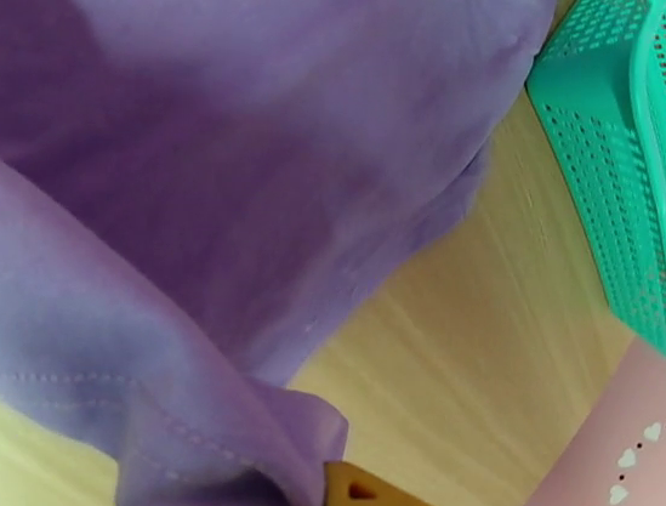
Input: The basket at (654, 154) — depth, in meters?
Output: Maybe 0.217 meters.
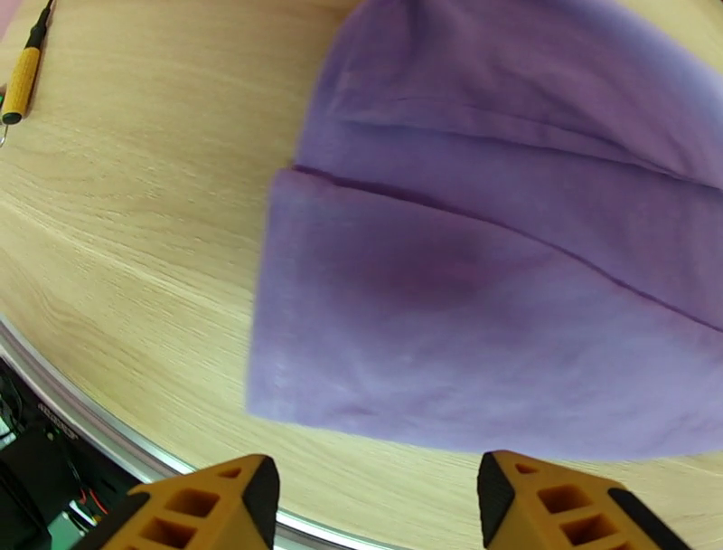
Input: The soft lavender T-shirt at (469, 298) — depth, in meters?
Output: Maybe 0.151 meters.
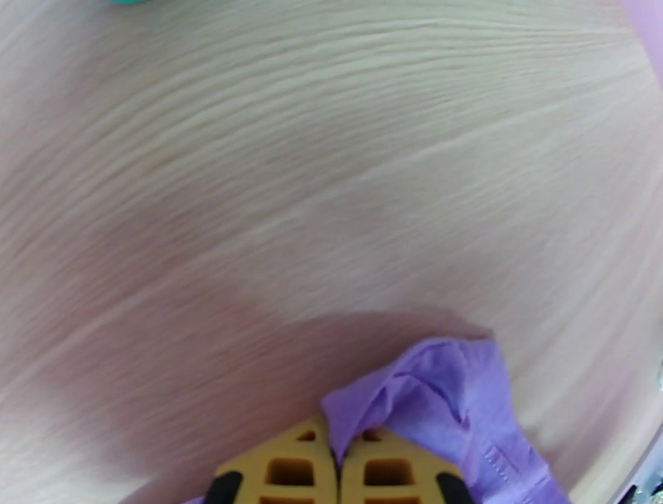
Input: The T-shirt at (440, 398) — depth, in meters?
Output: Maybe 0.096 meters.
